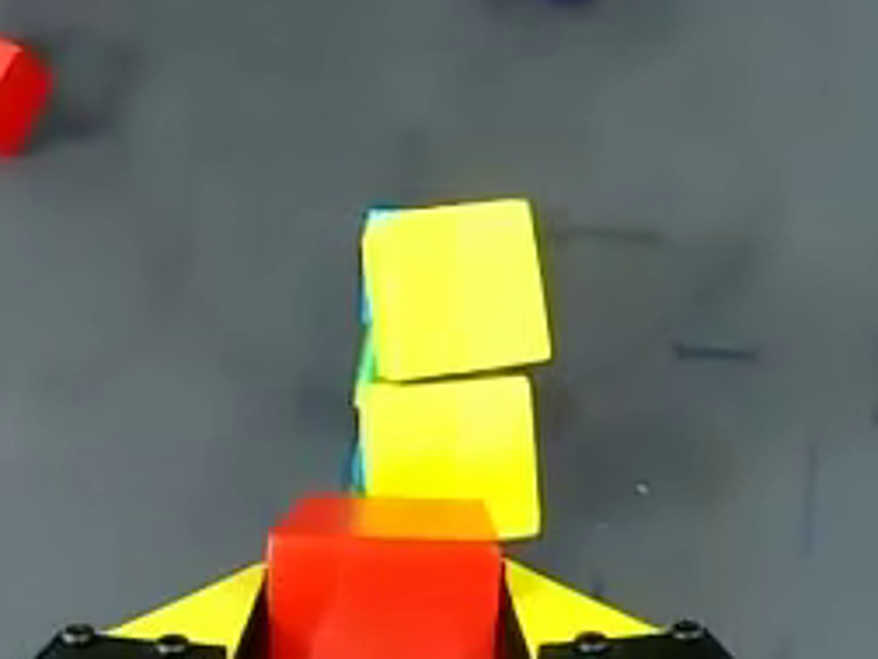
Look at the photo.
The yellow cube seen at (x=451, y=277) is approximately 1.2 inches in width.
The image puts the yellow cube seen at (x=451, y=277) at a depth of 5.1 inches.
